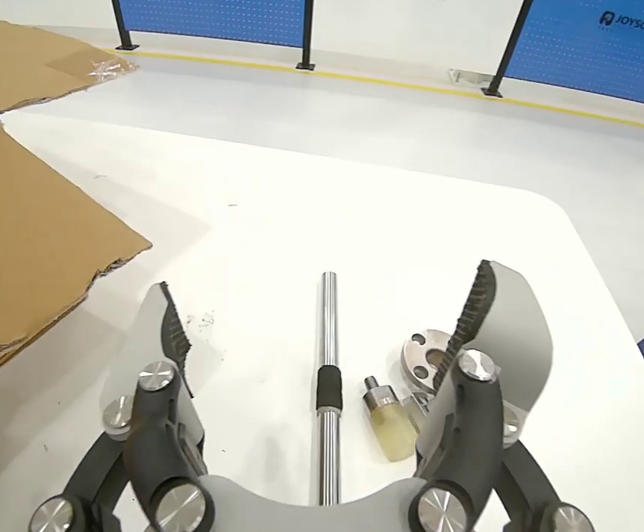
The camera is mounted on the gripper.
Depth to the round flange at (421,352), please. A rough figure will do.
Measured from the camera, the round flange at (421,352) is 0.28m away.
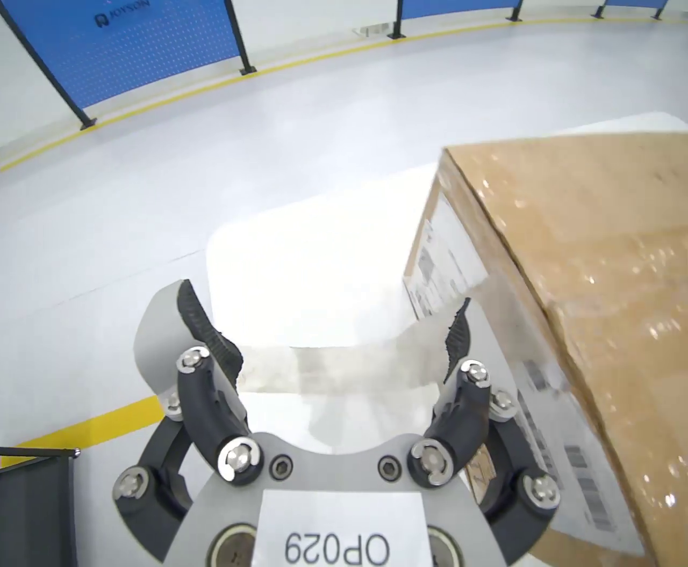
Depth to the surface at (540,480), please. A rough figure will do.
Measured from the camera, the surface at (540,480) is 0.07m away.
